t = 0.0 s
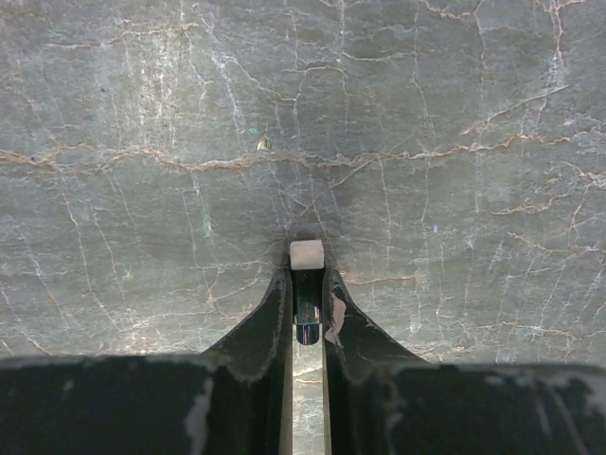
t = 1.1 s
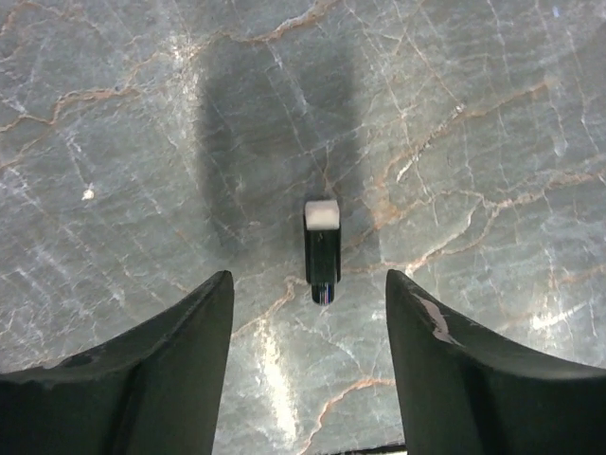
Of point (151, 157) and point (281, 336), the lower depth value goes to point (151, 157).
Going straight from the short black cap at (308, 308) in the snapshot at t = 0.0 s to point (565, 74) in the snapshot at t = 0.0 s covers 11.0 cm.
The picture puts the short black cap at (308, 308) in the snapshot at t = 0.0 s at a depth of 10.5 cm.
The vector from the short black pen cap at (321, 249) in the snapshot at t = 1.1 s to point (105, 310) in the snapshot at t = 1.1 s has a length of 9.3 cm.
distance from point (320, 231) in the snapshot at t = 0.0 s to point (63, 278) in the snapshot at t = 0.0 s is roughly 9.4 cm
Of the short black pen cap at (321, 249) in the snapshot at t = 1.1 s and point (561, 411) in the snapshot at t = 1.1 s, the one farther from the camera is the short black pen cap at (321, 249) in the snapshot at t = 1.1 s.
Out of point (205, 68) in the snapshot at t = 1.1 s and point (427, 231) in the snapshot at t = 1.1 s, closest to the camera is point (205, 68) in the snapshot at t = 1.1 s.
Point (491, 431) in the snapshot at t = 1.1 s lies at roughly 6.0 cm from the camera.
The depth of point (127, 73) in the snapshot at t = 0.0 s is 12.1 cm.
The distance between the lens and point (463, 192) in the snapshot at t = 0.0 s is 14.3 cm.
